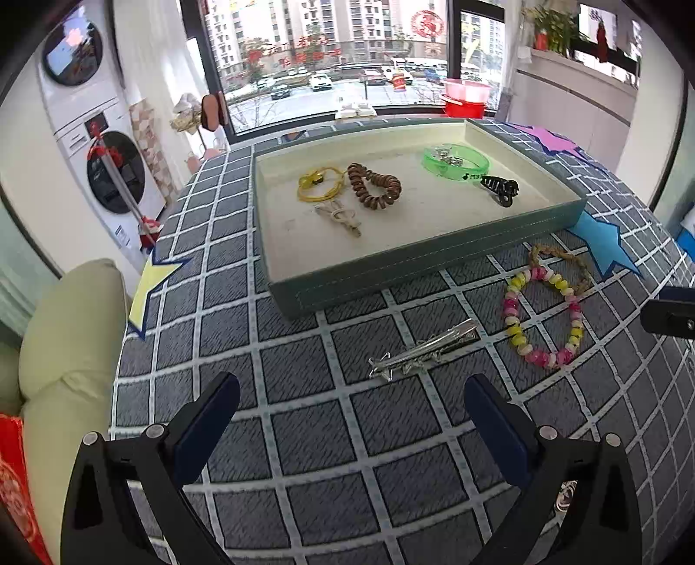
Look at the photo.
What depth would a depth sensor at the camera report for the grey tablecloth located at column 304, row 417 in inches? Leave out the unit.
4.9
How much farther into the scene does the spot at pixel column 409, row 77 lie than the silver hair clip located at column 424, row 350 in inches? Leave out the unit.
52.3
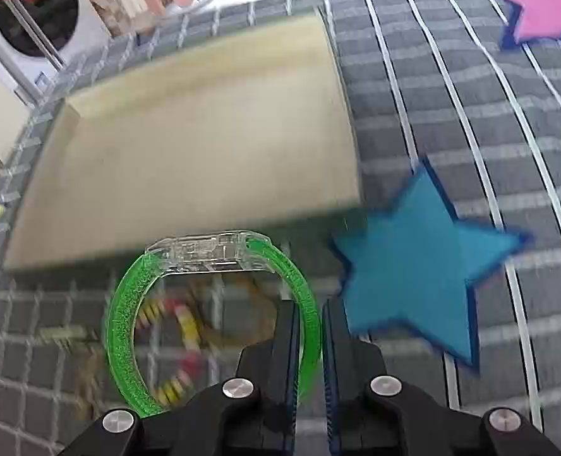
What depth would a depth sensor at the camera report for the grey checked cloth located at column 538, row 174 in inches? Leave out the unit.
8.2
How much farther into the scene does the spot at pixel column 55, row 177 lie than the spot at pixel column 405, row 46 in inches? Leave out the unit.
1.8
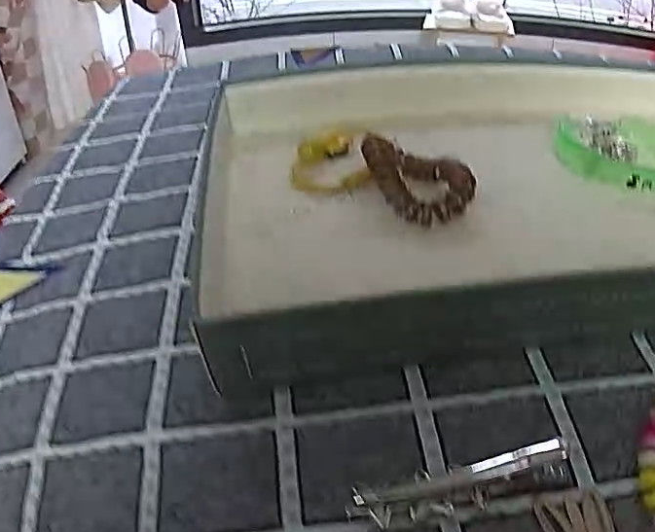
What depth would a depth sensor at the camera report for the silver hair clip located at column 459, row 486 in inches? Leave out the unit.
6.1
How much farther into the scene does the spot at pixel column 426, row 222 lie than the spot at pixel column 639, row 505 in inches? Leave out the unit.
4.2
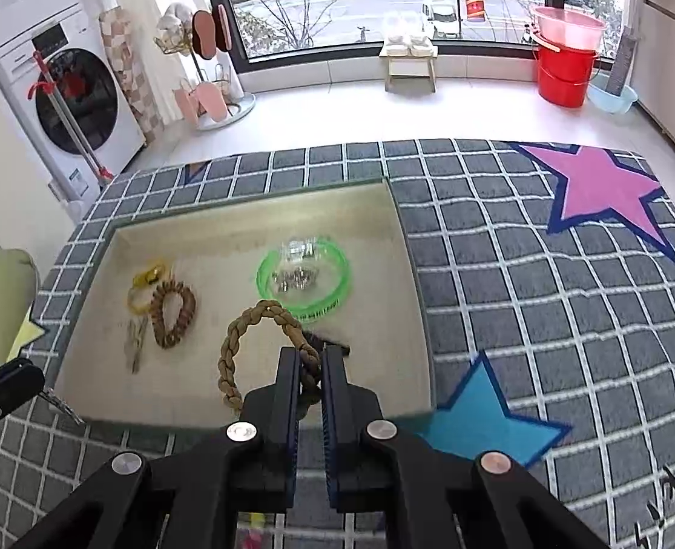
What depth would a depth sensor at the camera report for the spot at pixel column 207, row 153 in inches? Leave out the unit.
60.8
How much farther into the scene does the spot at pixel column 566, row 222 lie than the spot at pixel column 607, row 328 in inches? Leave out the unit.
2.8
